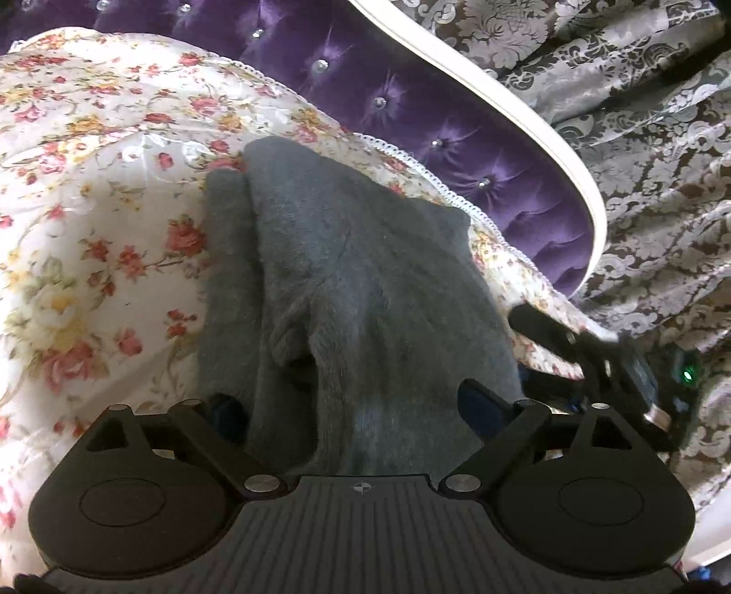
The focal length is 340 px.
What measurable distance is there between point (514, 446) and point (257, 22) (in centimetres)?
43.6

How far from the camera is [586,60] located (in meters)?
0.307

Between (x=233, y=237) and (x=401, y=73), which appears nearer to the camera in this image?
(x=233, y=237)

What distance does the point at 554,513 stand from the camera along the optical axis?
0.154 ft

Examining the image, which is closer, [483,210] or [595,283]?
[483,210]

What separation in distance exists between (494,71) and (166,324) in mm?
497

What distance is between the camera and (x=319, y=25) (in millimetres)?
295

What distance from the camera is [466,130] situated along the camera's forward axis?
15.62 inches

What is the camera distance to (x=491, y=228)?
1.599 feet

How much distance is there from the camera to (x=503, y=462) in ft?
0.216

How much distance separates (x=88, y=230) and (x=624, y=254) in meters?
0.845

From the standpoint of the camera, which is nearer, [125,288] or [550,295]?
[125,288]

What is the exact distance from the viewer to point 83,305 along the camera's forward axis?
3.96 inches

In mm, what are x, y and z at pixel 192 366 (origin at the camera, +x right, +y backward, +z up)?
(-69, -124, -25)

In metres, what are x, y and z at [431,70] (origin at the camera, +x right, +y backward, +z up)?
(0.090, -0.352, 0.299)

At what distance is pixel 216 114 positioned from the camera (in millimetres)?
221

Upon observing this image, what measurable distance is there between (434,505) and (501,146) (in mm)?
478

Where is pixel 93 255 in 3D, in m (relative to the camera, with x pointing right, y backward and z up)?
(-0.115, -0.112, 0.021)

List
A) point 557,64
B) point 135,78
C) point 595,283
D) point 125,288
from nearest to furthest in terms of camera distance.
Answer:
point 125,288 < point 135,78 < point 557,64 < point 595,283

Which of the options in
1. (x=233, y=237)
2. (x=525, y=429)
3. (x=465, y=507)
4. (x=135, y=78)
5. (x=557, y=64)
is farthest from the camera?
(x=557, y=64)

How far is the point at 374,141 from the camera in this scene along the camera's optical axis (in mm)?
396

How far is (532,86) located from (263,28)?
0.370 m

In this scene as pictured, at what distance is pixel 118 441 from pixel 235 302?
79 mm
